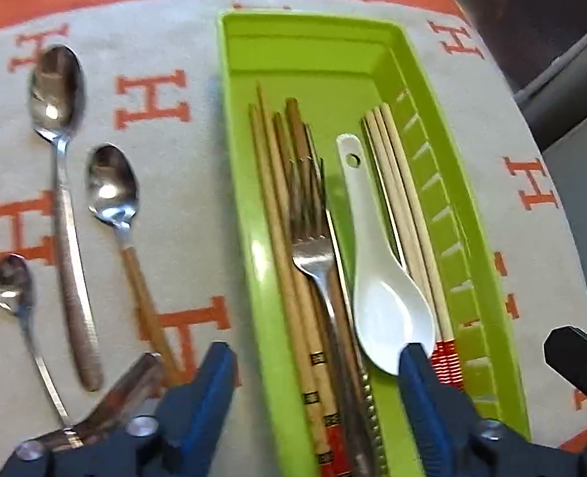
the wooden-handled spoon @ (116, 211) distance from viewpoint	7.3 in
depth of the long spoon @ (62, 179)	7.5 in
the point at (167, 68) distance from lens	9.0 in
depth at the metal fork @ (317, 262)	7.6 in
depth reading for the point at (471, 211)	7.1 in
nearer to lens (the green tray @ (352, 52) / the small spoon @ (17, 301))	the small spoon
